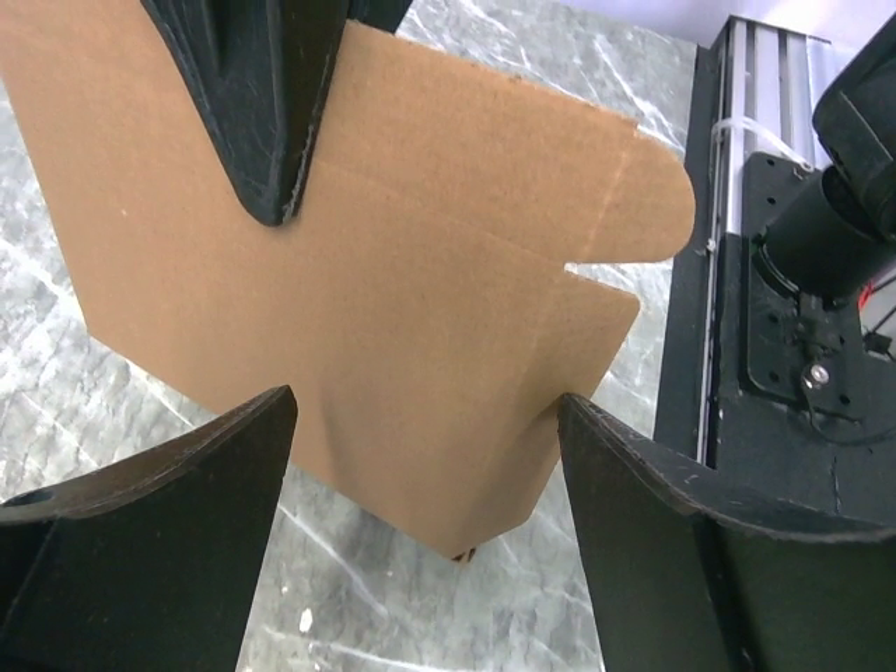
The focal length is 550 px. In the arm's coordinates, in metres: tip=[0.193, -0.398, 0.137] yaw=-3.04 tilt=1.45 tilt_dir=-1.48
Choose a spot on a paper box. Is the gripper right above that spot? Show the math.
Paper box: pixel (417, 311)
Going straight down, the gripper lands at: (424, 404)
Offset right in the image ≈ -0.004 m
Offset up in the image ≈ 0.010 m
Image right, in the arm's axes = (cos(yaw), sin(yaw)) = (cos(-3.04), sin(-3.04)) = (-0.995, -0.101)
Image up, in the arm's axes = (-sin(yaw), cos(yaw)) = (0.101, -0.995)
Move = offset right * image right + offset up * image up = -0.004 * (-0.995, -0.101) + 0.010 * (0.101, -0.995) = (0.005, -0.010) m
Goal = tip + move = (0.193, -0.398) + (0.005, -0.010) = (0.198, -0.408) m
Length of the move = sqrt(0.005^2 + (-0.010)^2) = 0.011 m
Lined up (within 0.02 m)? 0.011 < 0.02, so yes
